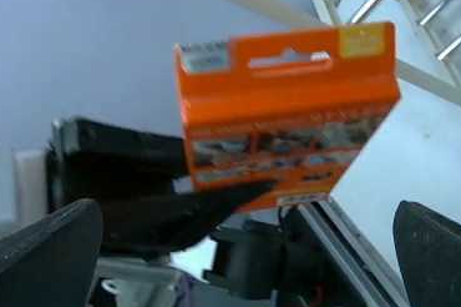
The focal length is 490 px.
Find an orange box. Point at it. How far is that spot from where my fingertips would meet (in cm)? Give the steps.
Where the fingertips would meet: pixel (238, 202), depth ≈ 14.9 cm
Orange box: pixel (282, 107), depth ≈ 21.3 cm
Ahead = object depth - fingertip depth = 21.3 - 14.9 = 6.4 cm
Right of the fingertips ≈ 1.8 cm
Down from the fingertips ≈ -3.3 cm
Total distance = √(ahead² + right² + down²) = √(6.4² + 1.8² + (-3.3)²) = 7.4 cm
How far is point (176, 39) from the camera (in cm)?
72.7
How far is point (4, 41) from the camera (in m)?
0.65
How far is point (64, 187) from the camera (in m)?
0.27
